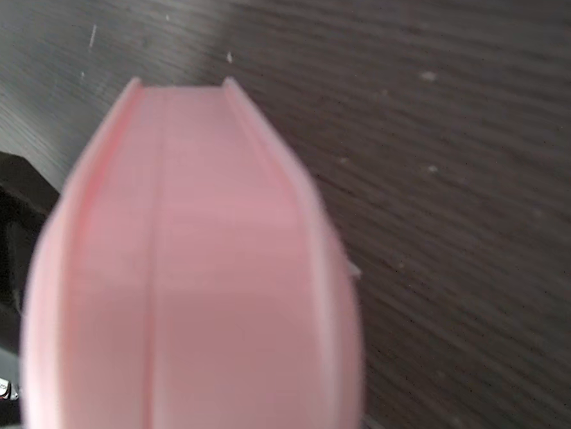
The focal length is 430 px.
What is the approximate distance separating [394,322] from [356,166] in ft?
0.102

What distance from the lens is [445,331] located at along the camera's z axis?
89 mm

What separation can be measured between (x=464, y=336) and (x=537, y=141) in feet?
0.112

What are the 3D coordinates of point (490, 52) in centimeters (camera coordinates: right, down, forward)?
(2.9, -2.2, 7.3)

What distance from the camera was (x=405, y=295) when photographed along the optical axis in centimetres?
9.2

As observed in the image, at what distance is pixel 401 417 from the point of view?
10.1 centimetres

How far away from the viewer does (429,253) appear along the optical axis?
0.285 ft

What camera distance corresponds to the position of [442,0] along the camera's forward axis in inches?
2.95

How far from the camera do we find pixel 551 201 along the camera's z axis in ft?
0.241

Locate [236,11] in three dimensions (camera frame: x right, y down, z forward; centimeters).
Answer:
(-1.2, -4.3, 9.8)

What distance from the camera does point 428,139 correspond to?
0.082 m

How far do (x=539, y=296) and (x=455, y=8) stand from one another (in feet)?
0.144

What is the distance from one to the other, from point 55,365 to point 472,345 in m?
0.072

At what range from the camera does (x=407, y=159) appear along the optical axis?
85mm

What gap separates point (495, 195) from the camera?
3.06 inches

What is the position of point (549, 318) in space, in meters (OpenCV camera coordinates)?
(0.040, 0.015, 0.078)

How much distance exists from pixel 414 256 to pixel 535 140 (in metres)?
0.026
